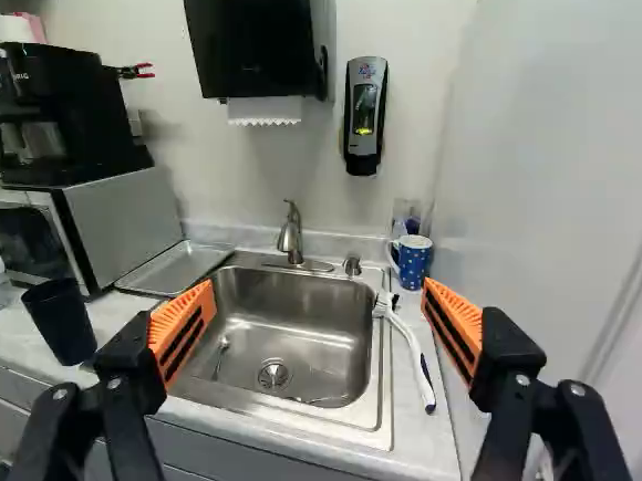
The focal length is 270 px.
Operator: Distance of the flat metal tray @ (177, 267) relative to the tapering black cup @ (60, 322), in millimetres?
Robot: 397 millimetres
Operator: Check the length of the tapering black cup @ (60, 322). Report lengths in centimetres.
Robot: 18.9 centimetres
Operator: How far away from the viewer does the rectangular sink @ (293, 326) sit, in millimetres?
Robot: 899 millimetres
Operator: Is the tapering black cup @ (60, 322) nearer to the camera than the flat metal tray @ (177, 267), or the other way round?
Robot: the tapering black cup
